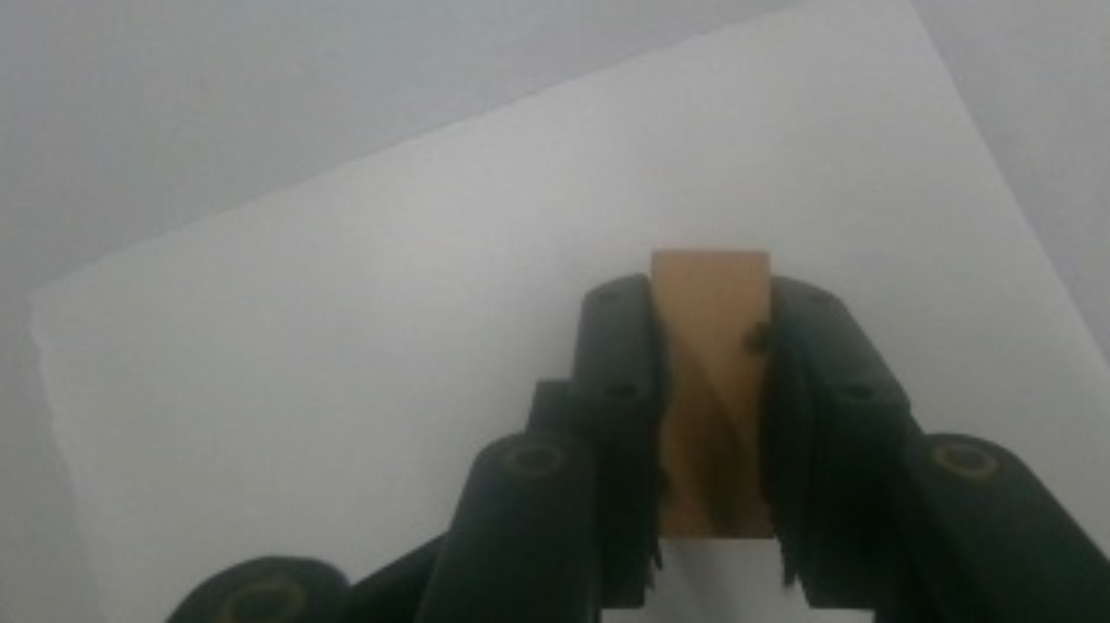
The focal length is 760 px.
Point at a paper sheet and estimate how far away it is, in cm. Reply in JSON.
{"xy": [428, 358], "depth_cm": 11.6}
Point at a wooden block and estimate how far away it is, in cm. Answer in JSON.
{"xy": [712, 376], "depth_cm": 9.5}
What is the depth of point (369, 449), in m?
0.113
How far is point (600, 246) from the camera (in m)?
0.119
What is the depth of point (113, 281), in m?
0.119
